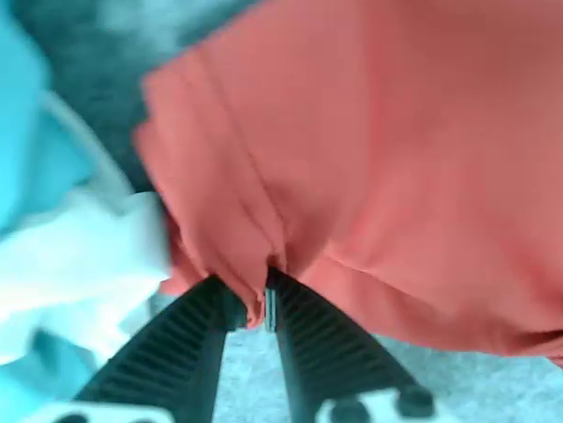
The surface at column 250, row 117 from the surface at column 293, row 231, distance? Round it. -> The vector from the surface at column 250, row 117 to the surface at column 293, row 231 has a length of 4 cm.
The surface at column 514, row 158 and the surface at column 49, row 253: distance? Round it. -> Straight-line distance, the surface at column 514, row 158 to the surface at column 49, row 253: 14 cm.
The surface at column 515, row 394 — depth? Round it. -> The image puts the surface at column 515, row 394 at a depth of 23 cm.
